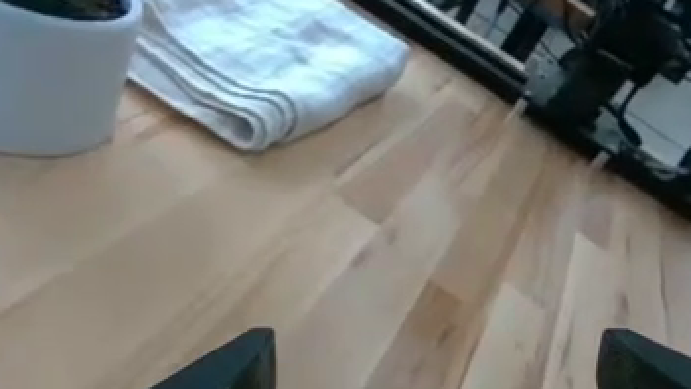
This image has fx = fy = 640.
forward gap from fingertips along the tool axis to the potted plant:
0.188 metres
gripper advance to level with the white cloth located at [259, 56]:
0.381 metres
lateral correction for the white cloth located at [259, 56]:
left
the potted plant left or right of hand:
left
